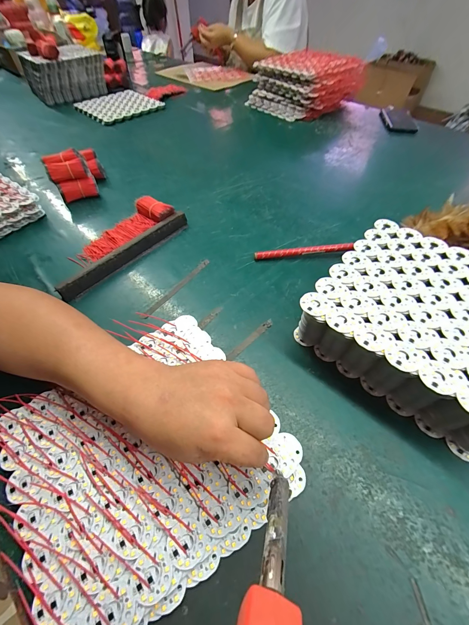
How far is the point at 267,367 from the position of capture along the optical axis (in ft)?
1.032

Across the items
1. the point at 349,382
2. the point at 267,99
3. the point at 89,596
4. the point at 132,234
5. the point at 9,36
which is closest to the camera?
the point at 89,596

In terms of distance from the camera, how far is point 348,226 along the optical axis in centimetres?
48.5

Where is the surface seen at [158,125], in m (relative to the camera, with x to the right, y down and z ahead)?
(-0.229, -0.562, 0.804)

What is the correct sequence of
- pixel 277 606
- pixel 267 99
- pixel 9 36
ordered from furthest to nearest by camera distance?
pixel 9 36 > pixel 267 99 > pixel 277 606

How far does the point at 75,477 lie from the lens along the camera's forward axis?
9.50 inches

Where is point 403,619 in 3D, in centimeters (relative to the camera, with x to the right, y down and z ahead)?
(12.3, 22.4, 19.5)

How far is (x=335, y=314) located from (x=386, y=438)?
0.132 metres

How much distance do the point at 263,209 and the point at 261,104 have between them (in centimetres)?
57.9

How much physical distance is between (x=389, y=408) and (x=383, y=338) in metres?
0.086

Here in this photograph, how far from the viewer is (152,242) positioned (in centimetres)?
45.0

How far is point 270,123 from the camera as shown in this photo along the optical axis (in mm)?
817

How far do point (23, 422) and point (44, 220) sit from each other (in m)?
0.396

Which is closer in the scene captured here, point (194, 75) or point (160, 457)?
point (160, 457)

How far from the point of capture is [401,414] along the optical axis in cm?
28.1

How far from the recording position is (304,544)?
8.63 inches

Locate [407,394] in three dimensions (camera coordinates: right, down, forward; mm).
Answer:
(174, 82, 268)

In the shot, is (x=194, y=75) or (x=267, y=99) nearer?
(x=267, y=99)

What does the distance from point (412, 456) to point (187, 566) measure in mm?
221

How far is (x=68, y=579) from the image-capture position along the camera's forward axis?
201 millimetres

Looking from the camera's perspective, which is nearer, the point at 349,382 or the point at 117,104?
the point at 349,382

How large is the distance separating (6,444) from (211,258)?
1.092ft

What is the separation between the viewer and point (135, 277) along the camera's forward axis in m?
0.410
